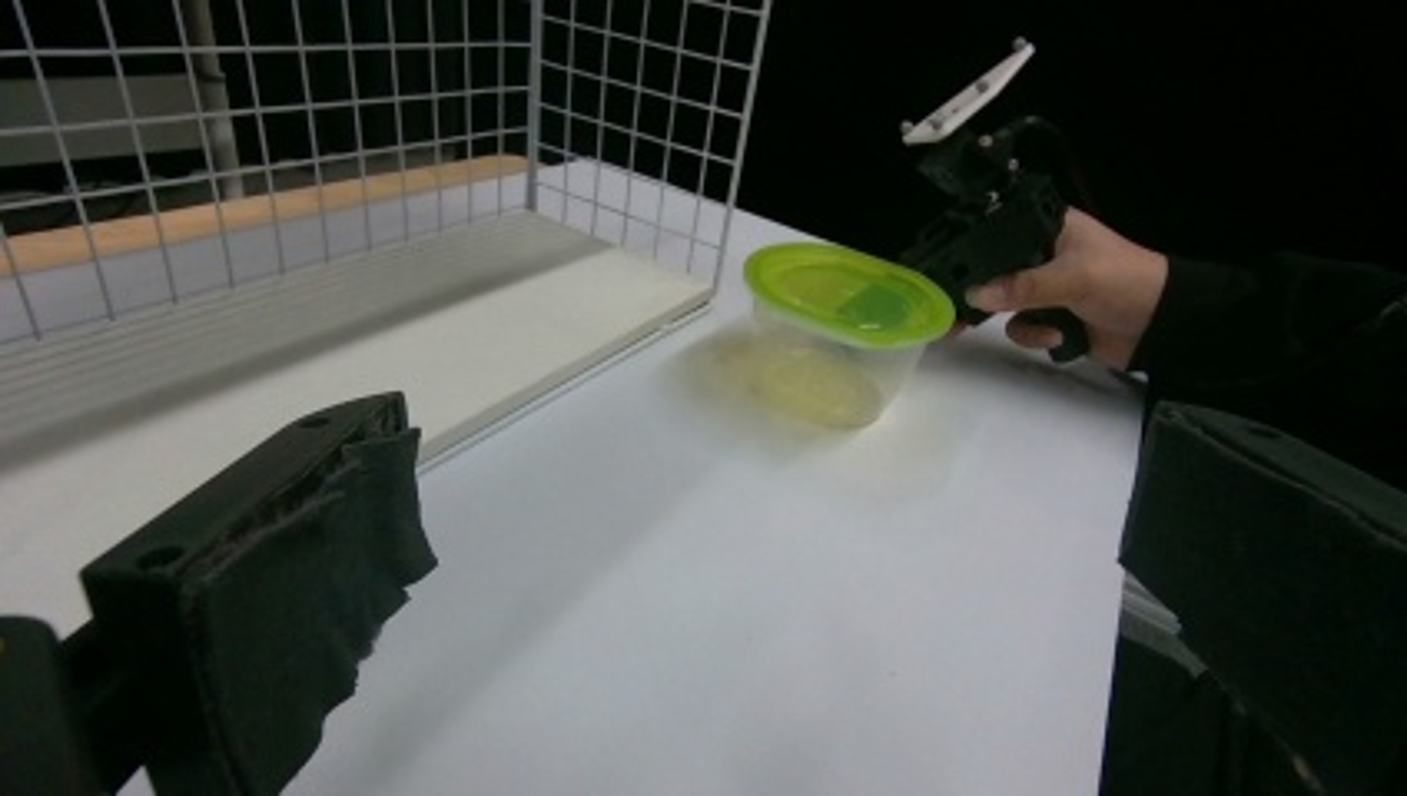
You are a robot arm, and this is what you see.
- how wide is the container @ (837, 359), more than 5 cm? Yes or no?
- Yes.
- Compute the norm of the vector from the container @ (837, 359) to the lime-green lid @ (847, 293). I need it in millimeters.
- 57 mm.
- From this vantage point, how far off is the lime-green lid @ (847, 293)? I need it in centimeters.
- 38.5 cm.
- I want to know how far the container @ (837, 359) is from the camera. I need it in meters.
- 0.345 m.
